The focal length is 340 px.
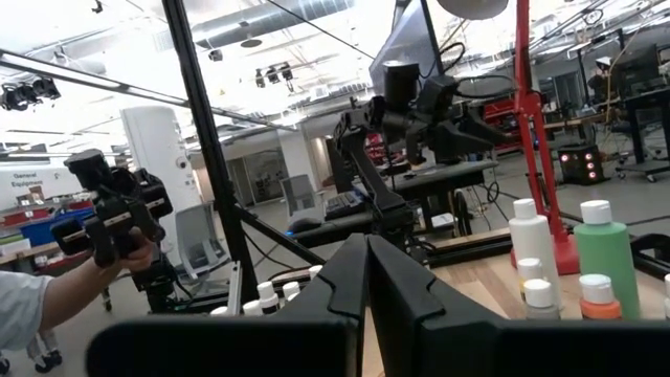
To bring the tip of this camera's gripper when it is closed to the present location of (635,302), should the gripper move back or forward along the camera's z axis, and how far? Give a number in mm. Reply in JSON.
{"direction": "forward", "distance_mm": 274}

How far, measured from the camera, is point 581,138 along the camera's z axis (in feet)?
15.462

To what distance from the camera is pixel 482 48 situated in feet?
15.724

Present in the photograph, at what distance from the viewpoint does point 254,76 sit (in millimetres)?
5203

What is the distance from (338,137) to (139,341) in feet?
2.788

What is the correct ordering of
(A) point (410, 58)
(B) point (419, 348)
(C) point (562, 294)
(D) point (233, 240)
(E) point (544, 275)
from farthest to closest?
(A) point (410, 58) → (D) point (233, 240) → (C) point (562, 294) → (E) point (544, 275) → (B) point (419, 348)

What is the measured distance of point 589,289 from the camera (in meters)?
0.351

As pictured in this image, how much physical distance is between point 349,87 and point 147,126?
294.2 centimetres

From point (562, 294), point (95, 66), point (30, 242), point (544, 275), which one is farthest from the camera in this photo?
point (95, 66)

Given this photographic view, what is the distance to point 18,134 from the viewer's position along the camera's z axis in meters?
4.547

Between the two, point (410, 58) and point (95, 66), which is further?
point (95, 66)

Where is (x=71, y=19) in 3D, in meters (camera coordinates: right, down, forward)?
(-2.723, -1.767, 3.484)

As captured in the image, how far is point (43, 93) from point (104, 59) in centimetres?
88.1

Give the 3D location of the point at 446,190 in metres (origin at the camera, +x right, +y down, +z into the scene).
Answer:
(0.390, -0.002, 1.198)

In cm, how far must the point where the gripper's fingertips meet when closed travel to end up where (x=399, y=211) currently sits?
64.6

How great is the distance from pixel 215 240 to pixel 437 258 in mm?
3259

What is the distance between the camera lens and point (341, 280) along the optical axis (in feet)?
0.241

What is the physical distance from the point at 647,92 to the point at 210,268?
513.2cm

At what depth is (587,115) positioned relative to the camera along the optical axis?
432.4 cm

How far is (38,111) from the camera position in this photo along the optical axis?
4555 millimetres

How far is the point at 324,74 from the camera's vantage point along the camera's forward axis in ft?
17.327

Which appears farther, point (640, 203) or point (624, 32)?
point (624, 32)

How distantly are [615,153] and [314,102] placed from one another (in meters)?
4.243

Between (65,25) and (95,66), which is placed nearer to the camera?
(65,25)

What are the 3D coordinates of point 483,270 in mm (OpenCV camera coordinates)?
(293, 159, 674)

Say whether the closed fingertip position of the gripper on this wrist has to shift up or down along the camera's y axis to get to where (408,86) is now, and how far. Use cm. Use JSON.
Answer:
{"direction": "up", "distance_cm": 19.0}

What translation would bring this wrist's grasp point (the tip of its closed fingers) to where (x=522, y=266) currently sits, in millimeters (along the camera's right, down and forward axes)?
(228, 78, 322)
